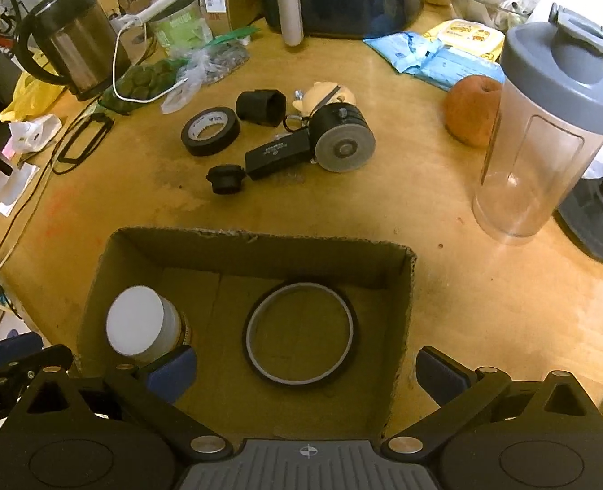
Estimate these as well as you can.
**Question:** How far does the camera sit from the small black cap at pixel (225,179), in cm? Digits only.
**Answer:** 31.6

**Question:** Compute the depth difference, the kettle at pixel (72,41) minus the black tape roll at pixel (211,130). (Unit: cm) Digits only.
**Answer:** 6.5

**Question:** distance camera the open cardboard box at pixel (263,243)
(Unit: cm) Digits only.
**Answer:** 22.8

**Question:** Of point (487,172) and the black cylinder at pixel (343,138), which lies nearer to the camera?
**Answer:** point (487,172)

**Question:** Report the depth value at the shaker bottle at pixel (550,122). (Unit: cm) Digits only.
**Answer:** 14.3

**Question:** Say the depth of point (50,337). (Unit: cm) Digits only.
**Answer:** 30.2

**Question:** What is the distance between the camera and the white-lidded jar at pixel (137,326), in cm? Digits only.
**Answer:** 21.2

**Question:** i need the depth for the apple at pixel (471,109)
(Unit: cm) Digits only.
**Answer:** 27.8

